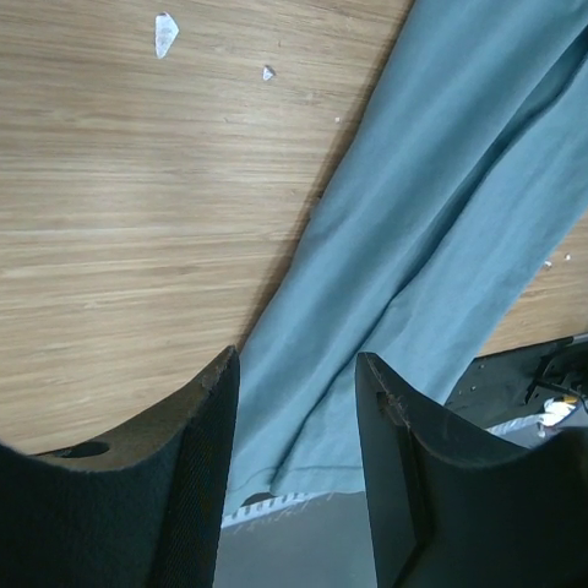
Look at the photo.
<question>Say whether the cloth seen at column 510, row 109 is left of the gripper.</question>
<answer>Nope.</answer>
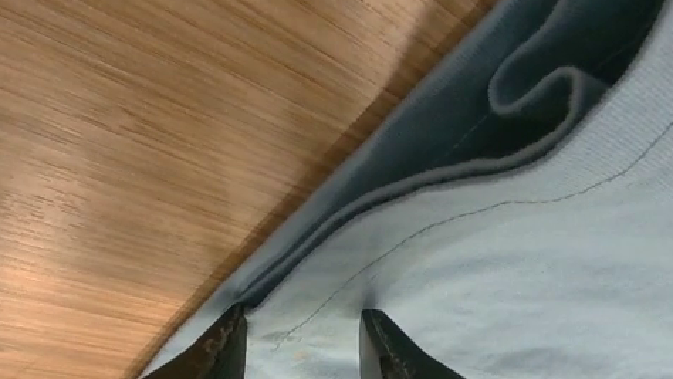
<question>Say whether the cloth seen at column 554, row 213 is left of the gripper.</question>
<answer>Nope.</answer>
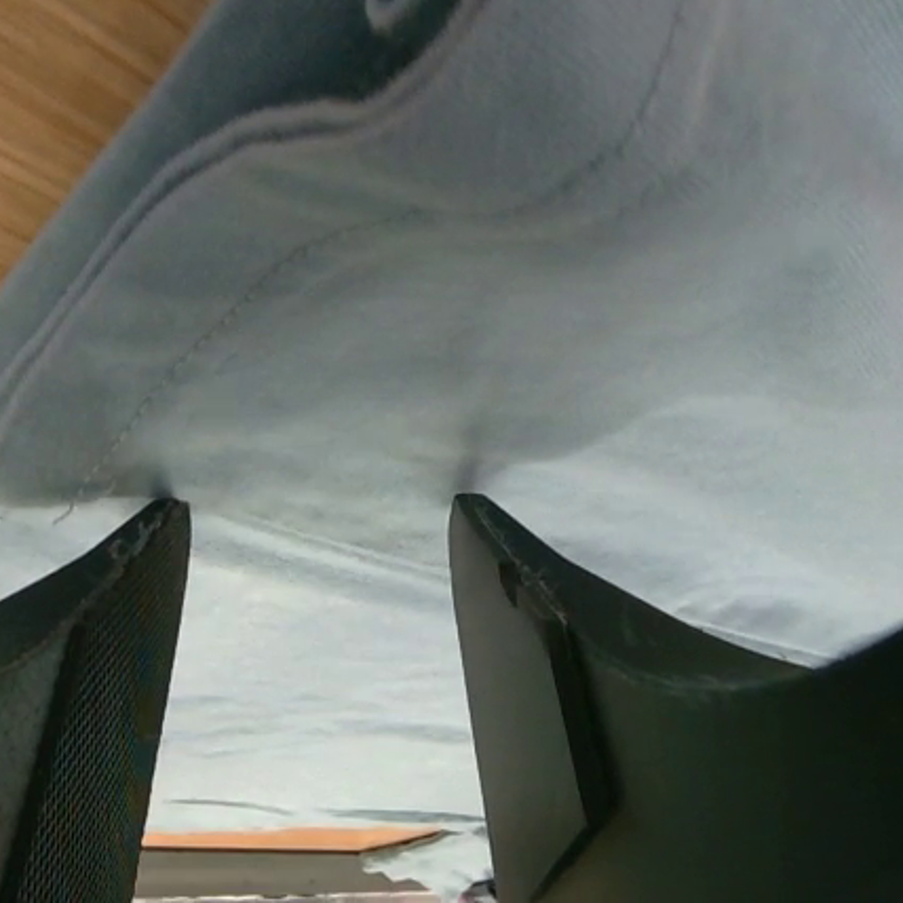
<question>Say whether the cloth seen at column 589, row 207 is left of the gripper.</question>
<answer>Nope.</answer>
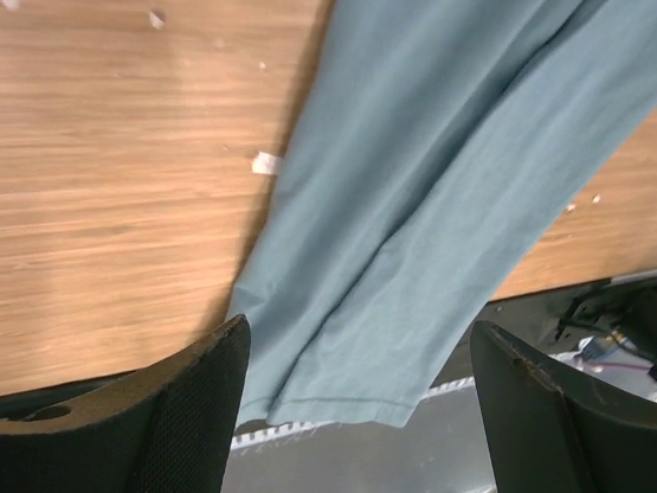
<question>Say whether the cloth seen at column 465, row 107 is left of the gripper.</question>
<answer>Nope.</answer>
